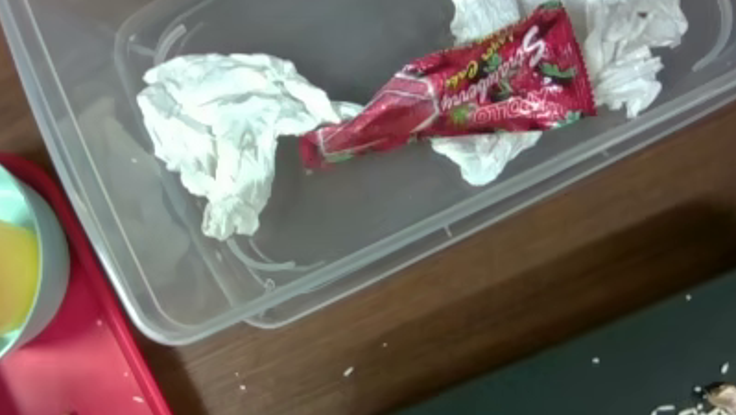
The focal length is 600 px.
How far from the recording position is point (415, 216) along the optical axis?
1.017 feet

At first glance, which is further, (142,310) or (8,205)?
(8,205)

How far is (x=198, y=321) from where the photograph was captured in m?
0.22

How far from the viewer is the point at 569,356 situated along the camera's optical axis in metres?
0.30

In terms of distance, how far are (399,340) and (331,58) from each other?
0.15m

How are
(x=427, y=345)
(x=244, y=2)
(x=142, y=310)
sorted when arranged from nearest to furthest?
(x=142, y=310) < (x=427, y=345) < (x=244, y=2)

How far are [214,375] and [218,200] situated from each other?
3.73 inches

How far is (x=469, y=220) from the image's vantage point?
1.012ft

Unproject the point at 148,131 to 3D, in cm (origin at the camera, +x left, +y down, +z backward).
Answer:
(11.4, -3.9, -30.6)

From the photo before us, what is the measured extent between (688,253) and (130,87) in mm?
295

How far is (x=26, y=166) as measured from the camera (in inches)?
12.90

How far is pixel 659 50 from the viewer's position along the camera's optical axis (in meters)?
0.31

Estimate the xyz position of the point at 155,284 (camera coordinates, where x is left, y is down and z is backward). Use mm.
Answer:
(83, 30, -227)

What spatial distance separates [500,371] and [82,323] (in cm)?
22.5

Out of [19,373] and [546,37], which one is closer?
[546,37]

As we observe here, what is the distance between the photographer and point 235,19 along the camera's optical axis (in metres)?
0.33

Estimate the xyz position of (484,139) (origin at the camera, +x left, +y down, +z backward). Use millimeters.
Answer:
(-54, -32, -291)

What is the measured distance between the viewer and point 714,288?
0.30 m

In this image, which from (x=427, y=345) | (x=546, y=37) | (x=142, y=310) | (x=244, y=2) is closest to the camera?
(x=142, y=310)

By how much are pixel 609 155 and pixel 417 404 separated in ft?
0.51

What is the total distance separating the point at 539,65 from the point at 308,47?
4.66 inches

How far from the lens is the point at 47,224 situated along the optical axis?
0.30 m

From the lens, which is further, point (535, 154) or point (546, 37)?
point (535, 154)
